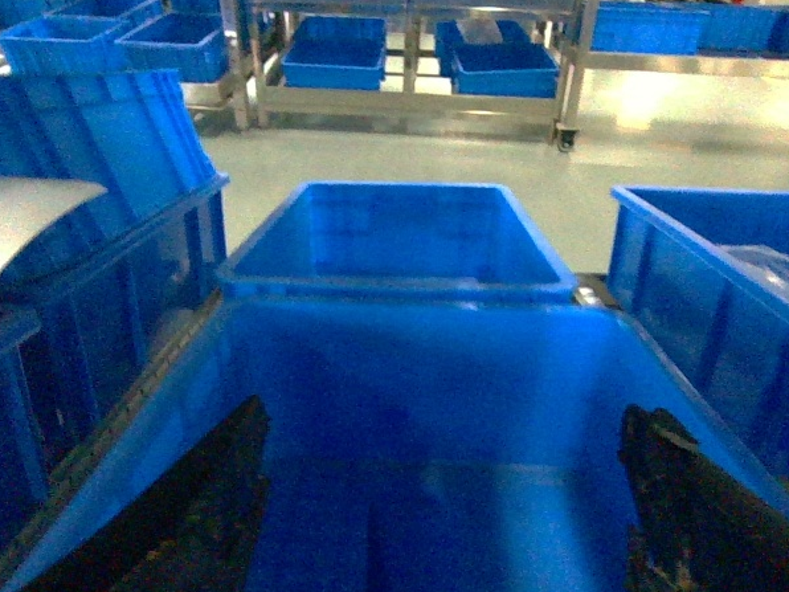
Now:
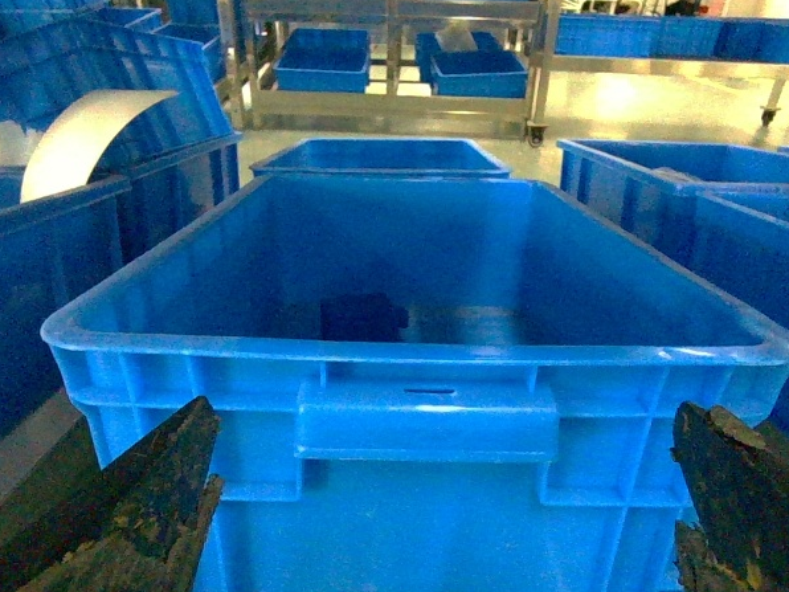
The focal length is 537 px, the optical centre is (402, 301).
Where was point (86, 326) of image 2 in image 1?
out of view
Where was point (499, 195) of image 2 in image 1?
[558, 329]
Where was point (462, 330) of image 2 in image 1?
[505, 521]
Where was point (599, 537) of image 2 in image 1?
out of view
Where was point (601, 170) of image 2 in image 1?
[674, 245]
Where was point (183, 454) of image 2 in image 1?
on the gripper
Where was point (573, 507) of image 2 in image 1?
out of view
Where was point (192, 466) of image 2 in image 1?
on the gripper
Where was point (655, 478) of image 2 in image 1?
out of view
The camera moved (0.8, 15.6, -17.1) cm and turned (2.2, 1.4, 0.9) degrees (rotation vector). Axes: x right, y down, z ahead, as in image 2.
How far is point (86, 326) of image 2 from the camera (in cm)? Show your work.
In image 1: out of view, so can't triangulate
Estimated depth ≈ 22.7 cm
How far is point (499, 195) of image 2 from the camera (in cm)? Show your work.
In image 1: (558, 329)
Lens distortion: small
With the camera's turn undone = (558, 329) rotated by (-2.2, -1.4, -0.9) degrees = (545, 347)
Shift in y = 347 − 195 = 152 px
Pixels from centre = 347 − 301 = 46 px
Depth = (focal length × move down − pixels from centre × move ahead) / shift = (537 × 15.6 − 46 × (-17.1)) / 152 = (8377.2 − (-786.6)) / 152 = 9163.8 / 152 = 60.3 cm
